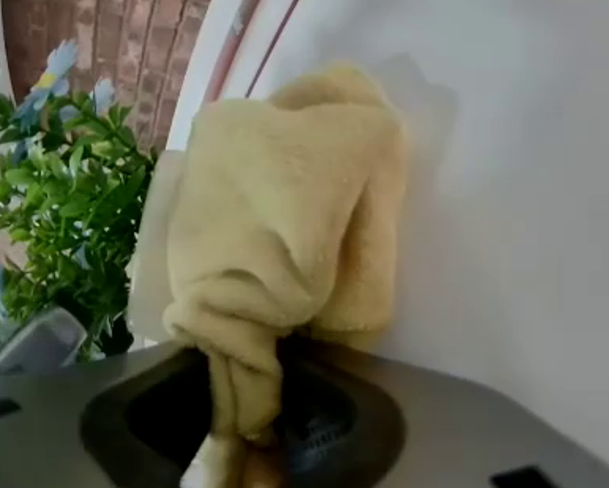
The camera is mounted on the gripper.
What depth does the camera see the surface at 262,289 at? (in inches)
2.8 inches
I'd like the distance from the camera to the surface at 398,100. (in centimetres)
9.0 centimetres
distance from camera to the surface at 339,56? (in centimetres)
12.3 centimetres
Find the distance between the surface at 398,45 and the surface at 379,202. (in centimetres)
7.6 centimetres
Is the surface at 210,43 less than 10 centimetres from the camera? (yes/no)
no
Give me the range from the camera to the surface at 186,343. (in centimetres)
6.3 centimetres
